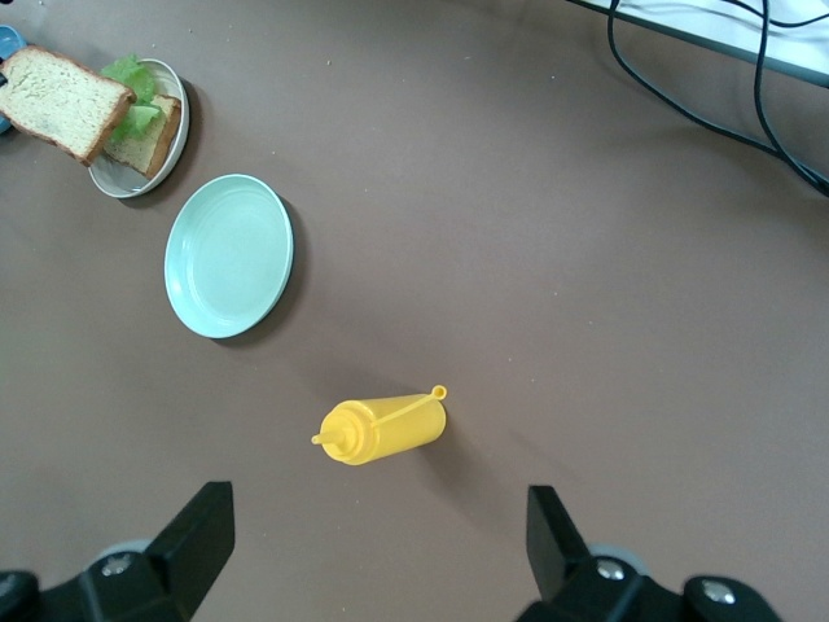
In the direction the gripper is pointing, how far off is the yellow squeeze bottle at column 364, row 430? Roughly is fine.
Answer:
19 centimetres
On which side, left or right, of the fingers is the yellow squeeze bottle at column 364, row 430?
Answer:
Left
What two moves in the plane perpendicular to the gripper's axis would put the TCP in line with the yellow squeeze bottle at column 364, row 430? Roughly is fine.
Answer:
Left 3 centimetres, then down 5 centimetres
